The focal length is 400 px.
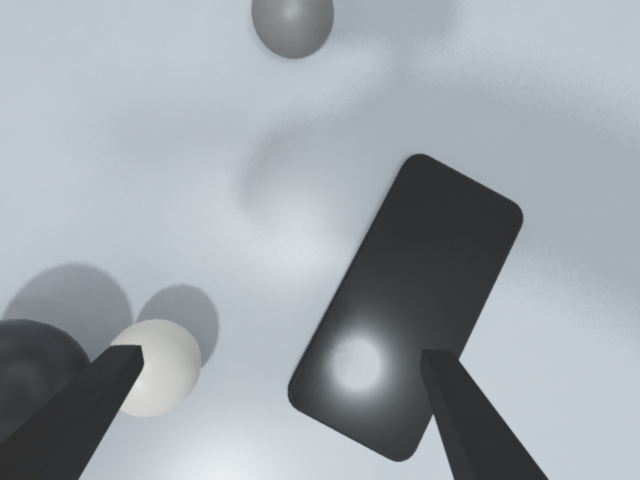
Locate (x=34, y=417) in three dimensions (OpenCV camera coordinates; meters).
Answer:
(-0.059, 0.037, 0.082)

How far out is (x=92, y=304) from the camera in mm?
206

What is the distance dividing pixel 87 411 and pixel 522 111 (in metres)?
0.248

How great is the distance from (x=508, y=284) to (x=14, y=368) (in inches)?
9.11

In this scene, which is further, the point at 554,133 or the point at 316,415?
the point at 554,133

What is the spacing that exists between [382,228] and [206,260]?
0.312 feet

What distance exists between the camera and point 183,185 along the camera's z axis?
215 millimetres

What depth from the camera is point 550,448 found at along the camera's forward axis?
21.2 centimetres

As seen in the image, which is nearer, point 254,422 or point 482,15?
point 254,422

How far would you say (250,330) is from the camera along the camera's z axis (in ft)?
0.686

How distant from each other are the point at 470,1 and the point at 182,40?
0.170 metres

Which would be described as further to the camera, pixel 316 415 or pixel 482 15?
pixel 482 15

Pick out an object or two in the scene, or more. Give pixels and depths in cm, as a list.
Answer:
- ball (293, 25): 19.0 cm
- phone (404, 305): 20.7 cm

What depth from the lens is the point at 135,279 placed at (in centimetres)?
20.8

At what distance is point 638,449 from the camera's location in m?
0.215

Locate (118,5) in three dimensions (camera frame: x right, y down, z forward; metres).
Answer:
(-0.113, -0.132, 0.222)

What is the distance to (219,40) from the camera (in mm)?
224

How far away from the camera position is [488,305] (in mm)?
218
